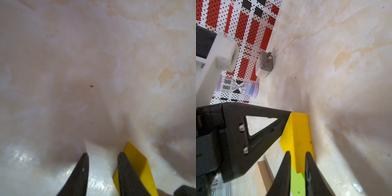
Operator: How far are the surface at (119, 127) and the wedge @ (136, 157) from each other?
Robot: Around 2.9 centimeters
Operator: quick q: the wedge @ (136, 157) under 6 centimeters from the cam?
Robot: No
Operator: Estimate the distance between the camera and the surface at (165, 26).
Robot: Around 10.4 centimeters
